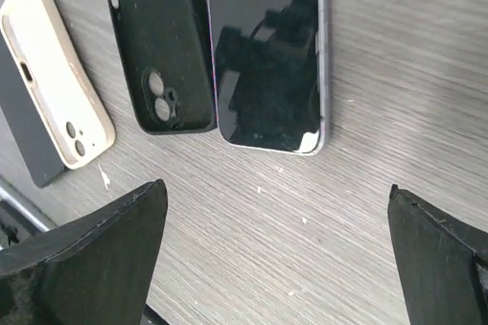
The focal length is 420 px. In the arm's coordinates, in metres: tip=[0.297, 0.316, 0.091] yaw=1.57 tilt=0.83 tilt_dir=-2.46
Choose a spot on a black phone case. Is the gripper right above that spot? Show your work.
Black phone case: at (42, 159)
Going straight down, the gripper lands at: (362, 149)
Offset right in the image ≈ -0.316 m
Offset up in the image ≈ -0.059 m
Image right, in the arm's axes = (cos(yaw), sin(yaw)) = (cos(1.57), sin(1.57)) = (0.001, 1.000)
Image up, in the arm's axes = (-sin(yaw), cos(yaw)) = (-1.000, 0.001)
Move = offset right * image right + offset up * image up = -0.316 * (0.001, 1.000) + (-0.059) * (-1.000, 0.001) = (0.059, -0.316) m
Goal = tip + move = (0.297, 0.316) + (0.059, -0.316) = (0.356, 0.000) m
Distance to move = sqrt(0.059^2 + (-0.316)^2) = 0.321 m
Lined up (within 0.02 m)? 0.321 >= 0.02, so no
